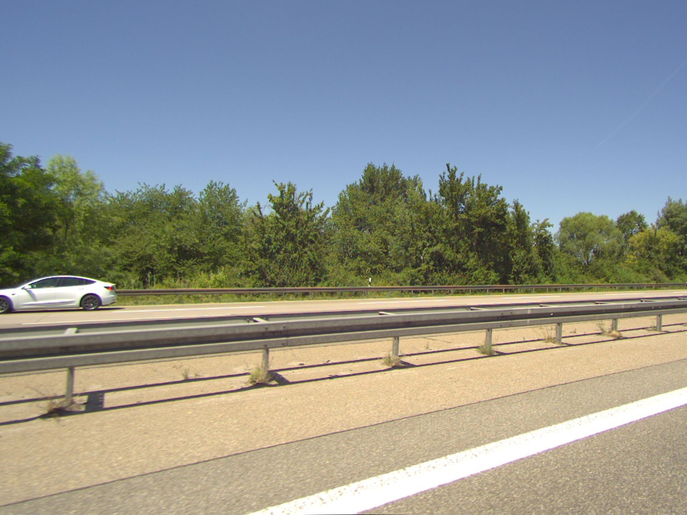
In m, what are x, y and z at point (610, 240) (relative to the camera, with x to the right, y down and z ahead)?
(48.56, -2.91, 75.05)

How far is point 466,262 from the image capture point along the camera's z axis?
1439 inches

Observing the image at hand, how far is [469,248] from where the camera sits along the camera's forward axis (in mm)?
37208

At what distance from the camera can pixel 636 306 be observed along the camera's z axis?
9083 mm

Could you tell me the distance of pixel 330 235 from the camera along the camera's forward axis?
193 ft

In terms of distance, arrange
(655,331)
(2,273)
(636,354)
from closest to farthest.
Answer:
(636,354) < (655,331) < (2,273)

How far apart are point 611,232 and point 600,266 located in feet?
109

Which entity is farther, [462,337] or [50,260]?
[50,260]

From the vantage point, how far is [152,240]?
167 feet

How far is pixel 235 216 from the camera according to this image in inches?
2106

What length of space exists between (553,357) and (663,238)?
64.4 metres

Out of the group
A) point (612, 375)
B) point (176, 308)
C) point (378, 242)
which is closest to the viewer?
point (612, 375)

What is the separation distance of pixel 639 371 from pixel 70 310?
17662 mm

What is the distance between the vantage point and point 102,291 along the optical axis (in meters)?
18.0

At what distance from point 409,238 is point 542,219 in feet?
51.8

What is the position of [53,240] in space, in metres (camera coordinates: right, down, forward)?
(-16.86, -0.93, 25.21)

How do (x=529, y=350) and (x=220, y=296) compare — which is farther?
(x=220, y=296)

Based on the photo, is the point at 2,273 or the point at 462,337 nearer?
the point at 462,337

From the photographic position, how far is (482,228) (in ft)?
125

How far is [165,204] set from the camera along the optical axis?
54472 mm

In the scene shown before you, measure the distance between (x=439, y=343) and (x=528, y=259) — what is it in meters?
37.0

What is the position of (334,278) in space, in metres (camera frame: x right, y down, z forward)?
(-0.64, 1.49, 31.00)

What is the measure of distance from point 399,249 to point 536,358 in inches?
1276
